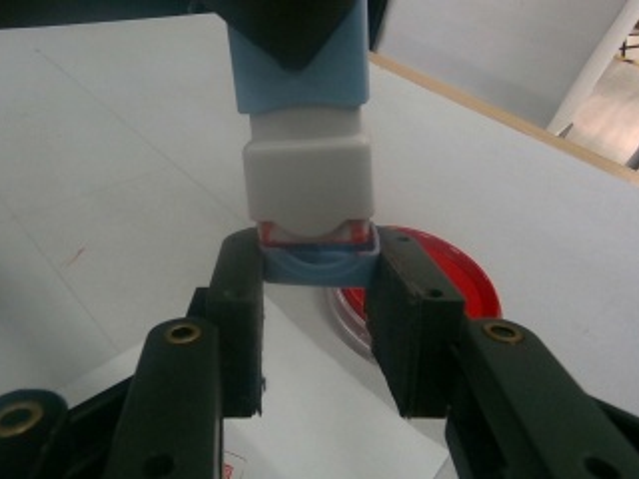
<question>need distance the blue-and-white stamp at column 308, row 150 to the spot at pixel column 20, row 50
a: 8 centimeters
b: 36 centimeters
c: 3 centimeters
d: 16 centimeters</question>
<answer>b: 36 centimeters</answer>
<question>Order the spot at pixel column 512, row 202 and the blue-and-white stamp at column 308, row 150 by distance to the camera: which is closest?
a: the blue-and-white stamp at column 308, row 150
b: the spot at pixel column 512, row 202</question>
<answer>a: the blue-and-white stamp at column 308, row 150</answer>
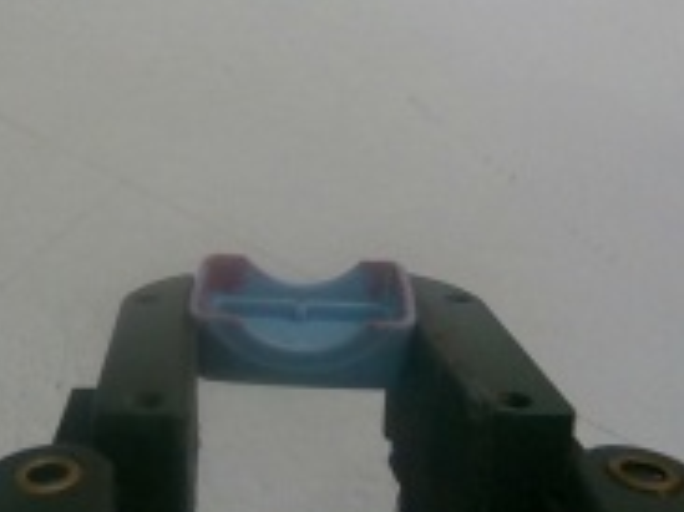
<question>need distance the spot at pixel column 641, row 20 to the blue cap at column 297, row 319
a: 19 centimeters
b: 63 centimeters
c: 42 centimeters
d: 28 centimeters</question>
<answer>d: 28 centimeters</answer>
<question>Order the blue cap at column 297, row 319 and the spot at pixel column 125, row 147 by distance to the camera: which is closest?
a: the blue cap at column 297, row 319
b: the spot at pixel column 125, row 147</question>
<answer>a: the blue cap at column 297, row 319</answer>
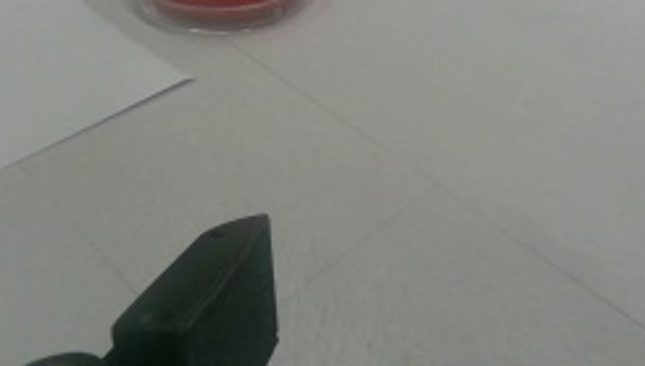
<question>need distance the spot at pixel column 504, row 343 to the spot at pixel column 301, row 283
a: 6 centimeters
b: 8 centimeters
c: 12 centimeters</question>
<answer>a: 6 centimeters</answer>
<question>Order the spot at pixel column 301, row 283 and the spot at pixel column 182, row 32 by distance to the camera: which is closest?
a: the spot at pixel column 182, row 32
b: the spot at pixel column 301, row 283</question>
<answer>b: the spot at pixel column 301, row 283</answer>
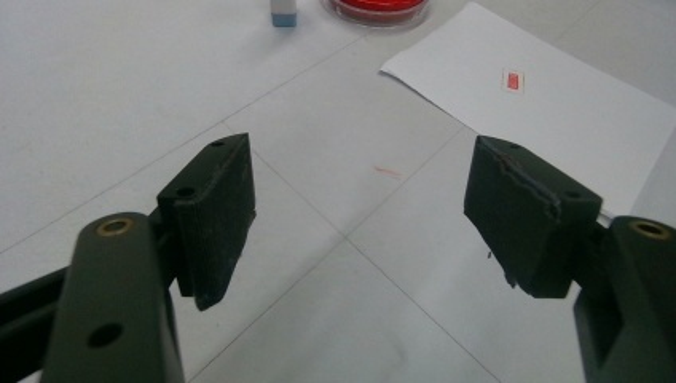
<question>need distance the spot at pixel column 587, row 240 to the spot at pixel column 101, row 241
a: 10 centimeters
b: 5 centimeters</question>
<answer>a: 10 centimeters</answer>
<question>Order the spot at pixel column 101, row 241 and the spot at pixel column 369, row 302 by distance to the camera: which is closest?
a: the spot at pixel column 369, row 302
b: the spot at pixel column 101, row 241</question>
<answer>b: the spot at pixel column 101, row 241</answer>
